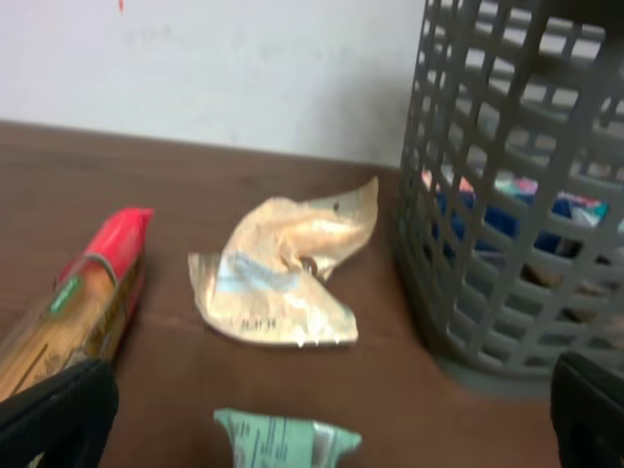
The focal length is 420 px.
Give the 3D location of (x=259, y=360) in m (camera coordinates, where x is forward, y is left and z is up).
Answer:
(0.306, 0.038, -0.092)

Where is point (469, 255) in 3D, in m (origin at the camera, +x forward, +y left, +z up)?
(0.254, -0.095, -0.013)

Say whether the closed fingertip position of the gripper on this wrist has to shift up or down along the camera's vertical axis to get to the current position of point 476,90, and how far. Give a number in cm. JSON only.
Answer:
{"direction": "up", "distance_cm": 11.4}

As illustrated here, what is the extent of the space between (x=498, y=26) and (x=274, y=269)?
216 millimetres

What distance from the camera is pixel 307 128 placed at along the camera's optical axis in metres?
0.60

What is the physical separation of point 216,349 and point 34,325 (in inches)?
4.84

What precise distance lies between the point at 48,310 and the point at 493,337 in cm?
25.7

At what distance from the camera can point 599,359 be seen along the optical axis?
10.52 inches

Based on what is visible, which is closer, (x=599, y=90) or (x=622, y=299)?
(x=599, y=90)

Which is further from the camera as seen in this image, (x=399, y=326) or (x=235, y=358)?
(x=399, y=326)

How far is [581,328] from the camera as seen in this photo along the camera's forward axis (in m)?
0.24

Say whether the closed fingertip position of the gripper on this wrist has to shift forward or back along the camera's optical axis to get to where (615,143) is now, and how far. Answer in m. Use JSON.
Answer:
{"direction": "forward", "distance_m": 0.079}

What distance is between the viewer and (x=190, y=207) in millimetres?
468

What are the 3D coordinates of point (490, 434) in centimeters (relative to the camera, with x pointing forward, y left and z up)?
(27.9, -12.0, -13.4)

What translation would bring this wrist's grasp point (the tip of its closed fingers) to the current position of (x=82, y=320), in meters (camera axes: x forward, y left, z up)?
(0.141, 0.128, -0.015)

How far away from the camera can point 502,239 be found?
0.23 meters

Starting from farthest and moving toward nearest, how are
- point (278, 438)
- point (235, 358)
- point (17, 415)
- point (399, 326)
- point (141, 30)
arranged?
point (141, 30)
point (399, 326)
point (235, 358)
point (278, 438)
point (17, 415)

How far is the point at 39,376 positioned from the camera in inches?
7.95

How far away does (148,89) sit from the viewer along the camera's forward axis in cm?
57.2

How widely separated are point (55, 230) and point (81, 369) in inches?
14.76

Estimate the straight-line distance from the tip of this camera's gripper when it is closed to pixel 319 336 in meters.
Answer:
0.20

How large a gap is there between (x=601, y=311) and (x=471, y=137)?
123 mm

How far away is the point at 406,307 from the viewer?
1.228 ft

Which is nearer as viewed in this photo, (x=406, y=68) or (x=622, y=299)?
(x=622, y=299)

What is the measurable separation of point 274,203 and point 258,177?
0.559ft

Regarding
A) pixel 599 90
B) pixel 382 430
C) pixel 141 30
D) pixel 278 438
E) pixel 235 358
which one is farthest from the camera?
pixel 141 30

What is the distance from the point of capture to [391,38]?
53.8cm
